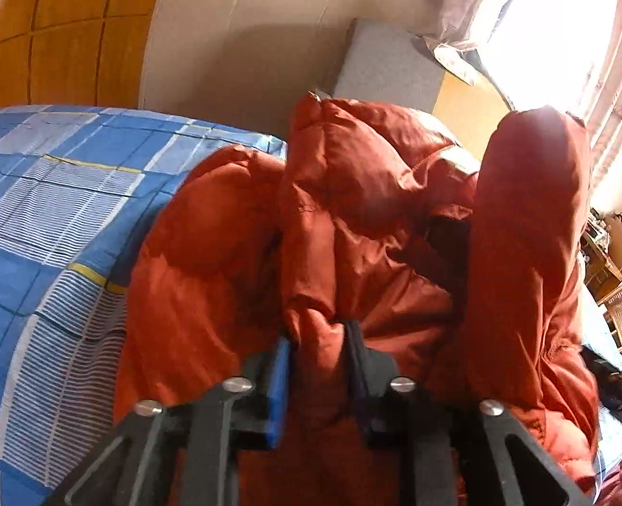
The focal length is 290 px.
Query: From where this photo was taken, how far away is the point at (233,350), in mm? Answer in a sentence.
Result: The point at (233,350) has a depth from the camera of 117mm.
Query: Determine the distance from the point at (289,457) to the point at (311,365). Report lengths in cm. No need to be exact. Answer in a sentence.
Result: Measured point to point, the point at (289,457) and the point at (311,365) are 4cm apart.
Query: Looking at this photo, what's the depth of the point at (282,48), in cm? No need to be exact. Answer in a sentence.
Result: The distance from the camera to the point at (282,48) is 106cm.
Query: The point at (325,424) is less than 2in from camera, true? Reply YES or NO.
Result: NO
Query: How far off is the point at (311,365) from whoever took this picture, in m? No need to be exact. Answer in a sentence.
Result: Measured from the camera, the point at (311,365) is 0.10m away.
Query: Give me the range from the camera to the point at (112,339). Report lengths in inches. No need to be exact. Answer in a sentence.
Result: The range from the camera to the point at (112,339) is 6in.
